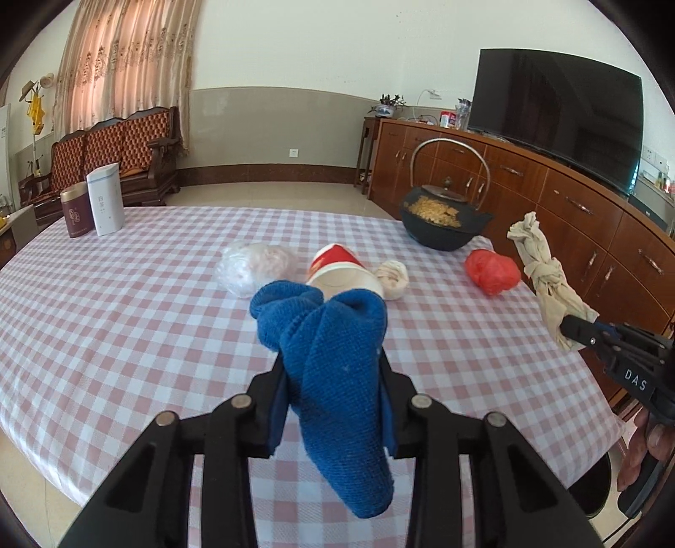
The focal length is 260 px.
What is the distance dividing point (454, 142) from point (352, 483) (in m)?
0.46

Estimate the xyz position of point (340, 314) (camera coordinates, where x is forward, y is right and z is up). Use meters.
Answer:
(0.098, 0.004, -0.010)

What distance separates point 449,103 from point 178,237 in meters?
2.19

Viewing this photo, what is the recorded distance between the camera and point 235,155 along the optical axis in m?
2.10

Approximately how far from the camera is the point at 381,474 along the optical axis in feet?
0.24

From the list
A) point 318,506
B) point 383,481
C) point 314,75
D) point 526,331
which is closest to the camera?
point 383,481

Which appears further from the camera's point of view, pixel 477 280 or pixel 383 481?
pixel 477 280

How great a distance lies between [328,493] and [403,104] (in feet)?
8.80

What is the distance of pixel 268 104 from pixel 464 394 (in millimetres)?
2553

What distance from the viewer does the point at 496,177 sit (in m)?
0.95

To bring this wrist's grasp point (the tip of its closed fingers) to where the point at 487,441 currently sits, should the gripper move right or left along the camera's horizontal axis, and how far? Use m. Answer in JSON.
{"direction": "right", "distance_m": 0.045}

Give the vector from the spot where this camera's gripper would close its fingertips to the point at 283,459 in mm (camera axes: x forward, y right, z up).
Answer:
(6, -29, -75)

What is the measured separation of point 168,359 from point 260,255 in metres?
0.13

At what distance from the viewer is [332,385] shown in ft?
0.27

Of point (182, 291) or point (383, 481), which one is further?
point (182, 291)

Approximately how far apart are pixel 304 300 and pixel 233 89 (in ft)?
8.36

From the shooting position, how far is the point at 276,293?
0.459 ft

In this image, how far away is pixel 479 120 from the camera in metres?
1.18

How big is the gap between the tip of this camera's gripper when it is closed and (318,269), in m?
0.12

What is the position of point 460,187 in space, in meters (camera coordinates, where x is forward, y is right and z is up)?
(1.187, 0.705, 0.537)

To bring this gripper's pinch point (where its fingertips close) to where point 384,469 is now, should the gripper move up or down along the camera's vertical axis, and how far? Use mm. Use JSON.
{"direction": "down", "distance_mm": 32}

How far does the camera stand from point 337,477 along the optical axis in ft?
0.25

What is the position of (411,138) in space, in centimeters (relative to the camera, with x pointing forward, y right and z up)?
(150.6, 56.3, 103.0)

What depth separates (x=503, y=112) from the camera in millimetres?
992

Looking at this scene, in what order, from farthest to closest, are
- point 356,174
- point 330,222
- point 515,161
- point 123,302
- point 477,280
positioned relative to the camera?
point 356,174 > point 515,161 > point 330,222 > point 477,280 > point 123,302

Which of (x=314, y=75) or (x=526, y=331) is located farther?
(x=314, y=75)

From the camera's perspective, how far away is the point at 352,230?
1.433 ft
